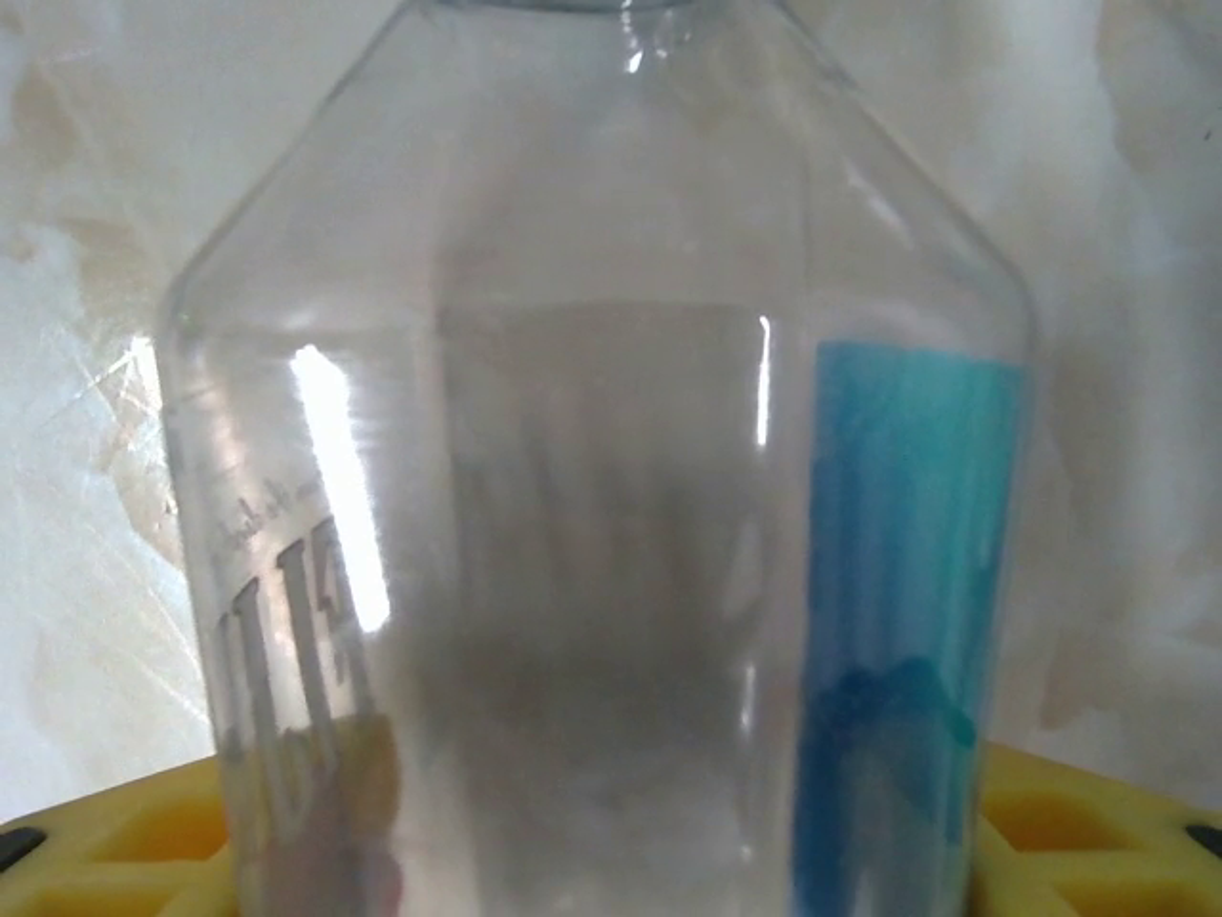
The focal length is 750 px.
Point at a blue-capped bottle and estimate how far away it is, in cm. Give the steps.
Position in the image: (596, 373)
Edge pixels: (170, 458), (1016, 458)
Size in pixels = 1016 - 170 = 846 px
Real size: about 10.5 cm
Depth = focal length * real size / size in pixels = 750 * 10.5 / 846 = 9.3 cm
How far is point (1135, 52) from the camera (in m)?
0.080
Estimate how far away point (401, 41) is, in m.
0.082
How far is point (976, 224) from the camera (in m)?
0.084
